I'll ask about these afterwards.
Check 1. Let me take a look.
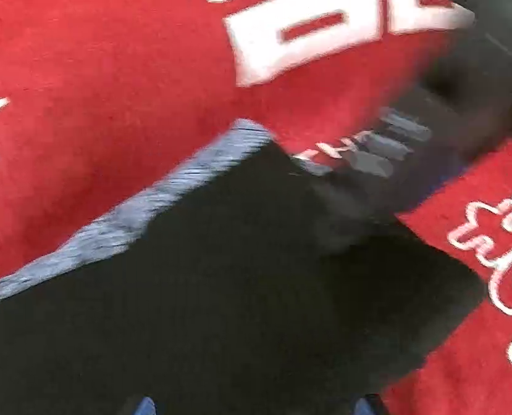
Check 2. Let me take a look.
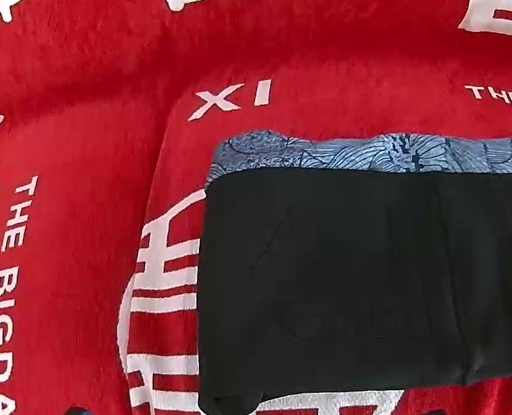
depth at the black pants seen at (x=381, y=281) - 24.5 cm
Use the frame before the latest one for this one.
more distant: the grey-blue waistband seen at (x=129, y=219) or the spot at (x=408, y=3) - the spot at (x=408, y=3)
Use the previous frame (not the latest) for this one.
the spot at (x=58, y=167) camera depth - 28.0 cm
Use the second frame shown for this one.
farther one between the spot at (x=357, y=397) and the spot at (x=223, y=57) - the spot at (x=223, y=57)
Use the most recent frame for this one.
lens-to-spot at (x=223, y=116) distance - 44.9 cm
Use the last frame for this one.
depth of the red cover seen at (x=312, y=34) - 43.1 cm
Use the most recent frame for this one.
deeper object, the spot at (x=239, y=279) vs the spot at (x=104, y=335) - the spot at (x=104, y=335)
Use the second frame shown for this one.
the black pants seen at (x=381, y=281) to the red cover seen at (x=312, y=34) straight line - 32.3 cm
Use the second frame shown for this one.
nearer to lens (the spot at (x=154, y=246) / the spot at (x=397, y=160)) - the spot at (x=397, y=160)
